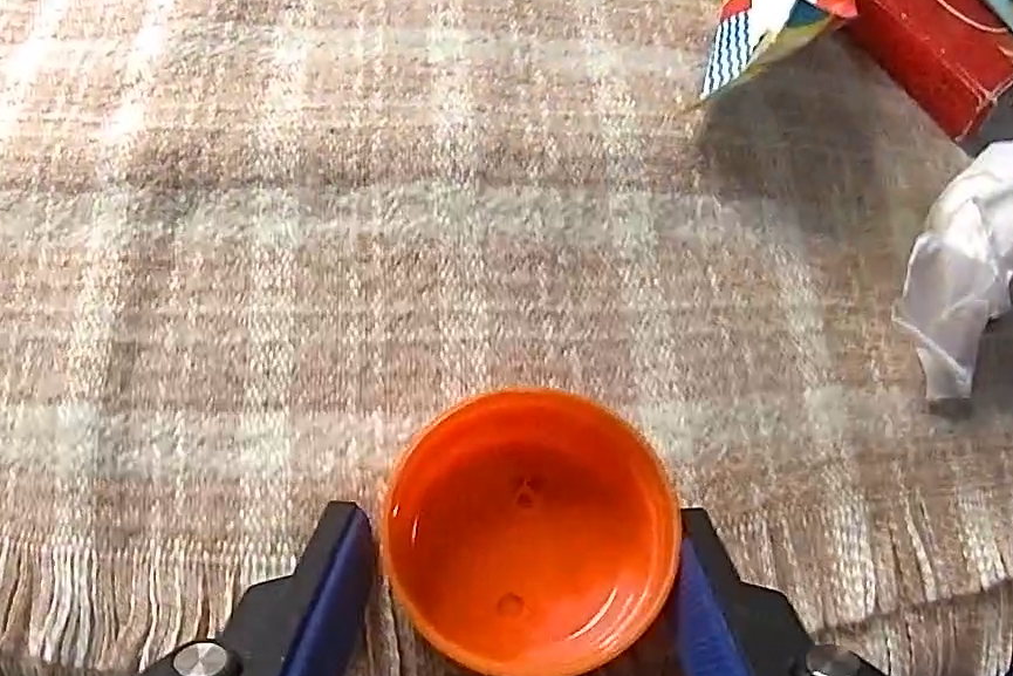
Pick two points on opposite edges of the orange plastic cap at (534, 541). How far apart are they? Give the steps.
Real size ≈ 4.8 cm
Edges: (452, 407), (609, 662)
Apparent size = √((609 − 452)² + (662 − 407)²) = 299 px
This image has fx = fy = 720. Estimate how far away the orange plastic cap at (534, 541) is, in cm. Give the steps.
Depth = focal length × real size ÷ apparent size = 720 × 4.8 ÷ 299 = 11.6 cm
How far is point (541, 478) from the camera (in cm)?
12.3
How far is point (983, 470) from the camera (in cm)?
14.9
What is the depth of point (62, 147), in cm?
14.1
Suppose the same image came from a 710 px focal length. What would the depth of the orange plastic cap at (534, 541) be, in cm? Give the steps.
Depth = focal length × real size ÷ apparent size = 710 × 4.8 ÷ 299 = 11.4 cm
